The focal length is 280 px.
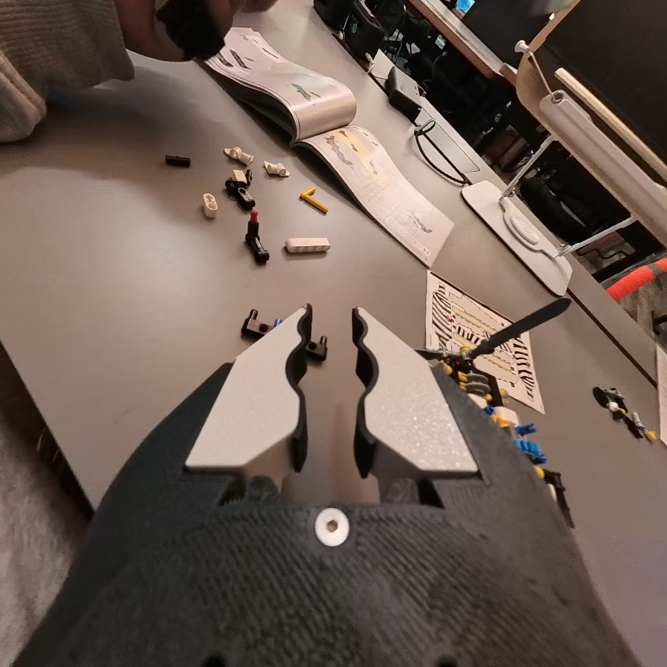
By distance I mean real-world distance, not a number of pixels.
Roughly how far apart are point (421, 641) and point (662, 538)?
15.36 inches

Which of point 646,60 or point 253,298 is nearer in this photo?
point 253,298

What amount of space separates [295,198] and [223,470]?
0.24m

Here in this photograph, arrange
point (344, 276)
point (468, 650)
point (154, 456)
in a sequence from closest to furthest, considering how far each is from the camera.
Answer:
point (468, 650) < point (154, 456) < point (344, 276)

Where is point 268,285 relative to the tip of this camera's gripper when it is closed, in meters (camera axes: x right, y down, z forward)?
(-0.045, -0.019, 0.042)

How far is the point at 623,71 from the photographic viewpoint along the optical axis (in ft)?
0.98

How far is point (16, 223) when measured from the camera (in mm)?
142

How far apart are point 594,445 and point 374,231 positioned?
30.7 cm

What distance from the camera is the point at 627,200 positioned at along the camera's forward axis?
1.054 ft

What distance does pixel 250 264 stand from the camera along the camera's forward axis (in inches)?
7.70

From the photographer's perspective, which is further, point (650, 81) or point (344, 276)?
point (650, 81)

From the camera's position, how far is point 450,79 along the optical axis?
148.5 cm

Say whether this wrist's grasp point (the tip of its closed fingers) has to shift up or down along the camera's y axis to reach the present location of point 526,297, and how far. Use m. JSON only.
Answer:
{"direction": "up", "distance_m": 0.033}

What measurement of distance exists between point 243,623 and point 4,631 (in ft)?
0.38

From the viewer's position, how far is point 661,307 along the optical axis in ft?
12.23

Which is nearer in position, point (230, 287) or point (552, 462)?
point (230, 287)

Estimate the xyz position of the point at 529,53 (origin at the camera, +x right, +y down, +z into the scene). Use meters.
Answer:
(0.229, -0.327, 0.327)

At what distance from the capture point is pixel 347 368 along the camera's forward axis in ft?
0.63

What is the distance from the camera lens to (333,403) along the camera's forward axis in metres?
0.17

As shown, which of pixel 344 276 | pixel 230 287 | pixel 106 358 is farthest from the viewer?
pixel 344 276

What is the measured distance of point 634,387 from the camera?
1.273ft

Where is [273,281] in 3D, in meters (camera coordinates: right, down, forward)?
(-0.043, -0.036, 0.198)

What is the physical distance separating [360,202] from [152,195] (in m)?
0.18

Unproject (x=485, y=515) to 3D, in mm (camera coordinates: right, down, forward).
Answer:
(30, 36, 55)

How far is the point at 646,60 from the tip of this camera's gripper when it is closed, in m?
0.44

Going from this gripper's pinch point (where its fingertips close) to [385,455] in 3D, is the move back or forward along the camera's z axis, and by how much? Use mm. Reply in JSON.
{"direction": "back", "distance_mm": 84}

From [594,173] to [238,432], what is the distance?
1.566ft
